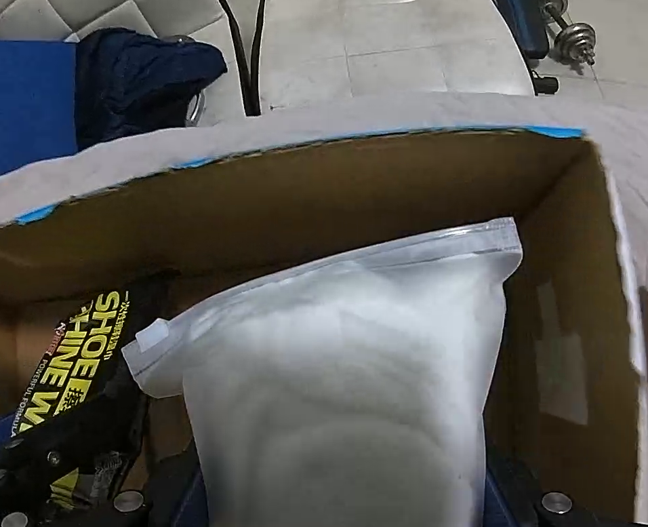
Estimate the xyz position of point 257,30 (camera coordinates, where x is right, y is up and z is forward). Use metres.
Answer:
(-0.118, 0.406, 0.636)

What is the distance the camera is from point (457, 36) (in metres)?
0.56

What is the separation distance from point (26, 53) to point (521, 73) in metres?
0.76

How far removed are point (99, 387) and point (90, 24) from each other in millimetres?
732

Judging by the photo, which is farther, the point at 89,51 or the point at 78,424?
the point at 89,51

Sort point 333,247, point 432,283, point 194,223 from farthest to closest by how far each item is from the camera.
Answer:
point 333,247, point 194,223, point 432,283

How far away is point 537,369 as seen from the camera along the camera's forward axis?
149 mm

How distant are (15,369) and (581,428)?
0.33m

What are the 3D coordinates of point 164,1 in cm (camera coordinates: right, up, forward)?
(-27.9, 46.5, 58.4)

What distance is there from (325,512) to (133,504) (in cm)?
4.3

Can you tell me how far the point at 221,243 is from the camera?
0.16m

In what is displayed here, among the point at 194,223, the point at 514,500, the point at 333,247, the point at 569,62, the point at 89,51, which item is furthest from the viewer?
the point at 569,62

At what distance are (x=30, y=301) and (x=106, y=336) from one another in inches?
4.56

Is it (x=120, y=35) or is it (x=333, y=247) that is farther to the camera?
(x=120, y=35)

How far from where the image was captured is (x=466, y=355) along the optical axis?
8.8 centimetres

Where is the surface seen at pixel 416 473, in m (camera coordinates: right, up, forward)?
(0.020, -0.046, 0.082)

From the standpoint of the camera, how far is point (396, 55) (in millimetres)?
570

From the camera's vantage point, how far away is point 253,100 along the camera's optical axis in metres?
0.59

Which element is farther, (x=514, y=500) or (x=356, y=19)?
(x=356, y=19)

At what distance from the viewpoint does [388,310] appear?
0.09 meters

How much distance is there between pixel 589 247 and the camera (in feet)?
0.33

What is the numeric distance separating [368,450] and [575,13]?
1487mm

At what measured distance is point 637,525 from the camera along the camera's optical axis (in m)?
0.06
